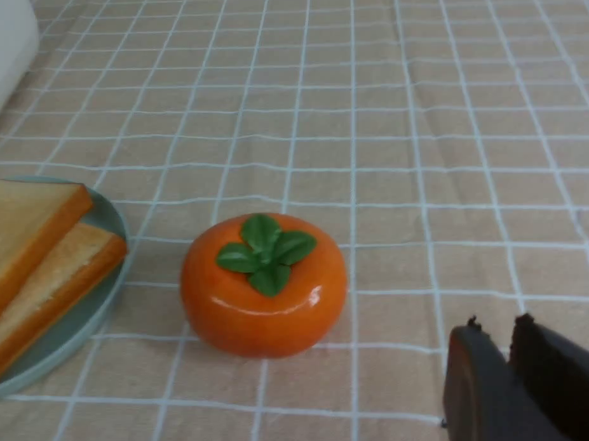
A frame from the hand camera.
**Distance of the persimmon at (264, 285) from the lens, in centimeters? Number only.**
27.8

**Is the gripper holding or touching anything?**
No, the gripper doesn't appear to be holding or touching anything.

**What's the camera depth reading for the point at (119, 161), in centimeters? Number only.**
45.2

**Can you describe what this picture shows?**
A shiny orange persimmon-like object with green leaves sits near a blue-green plate of bread slices, with dark gripper tips at the lower right and part of a white object at the upper left.

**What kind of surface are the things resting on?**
They are on a beige or tan surface with a grid of pale lines, like a checked tablecloth.

